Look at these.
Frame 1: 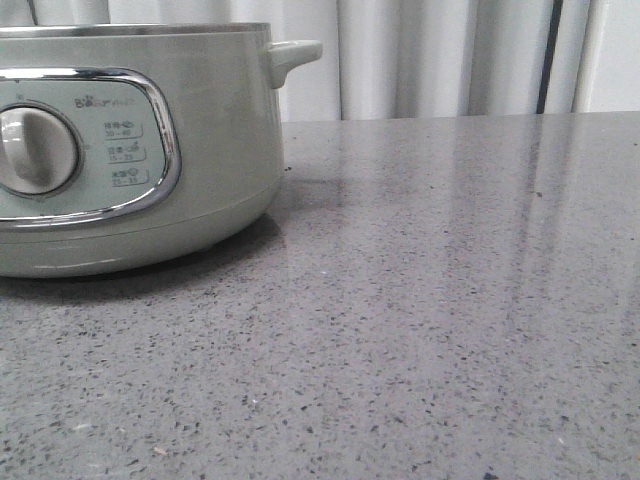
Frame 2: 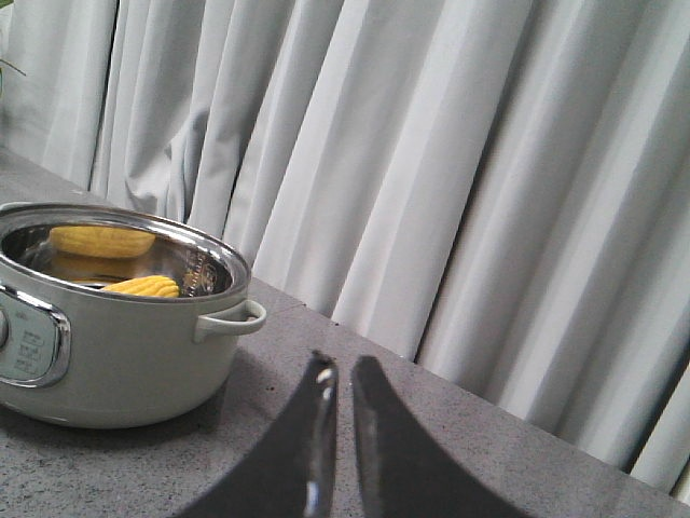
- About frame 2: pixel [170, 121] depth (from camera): 41 in
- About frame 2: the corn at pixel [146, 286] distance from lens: 21 in
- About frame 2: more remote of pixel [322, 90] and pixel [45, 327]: pixel [322, 90]
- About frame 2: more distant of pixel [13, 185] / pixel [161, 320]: pixel [13, 185]
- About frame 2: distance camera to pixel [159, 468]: 17 in
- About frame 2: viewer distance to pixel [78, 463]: 16 in
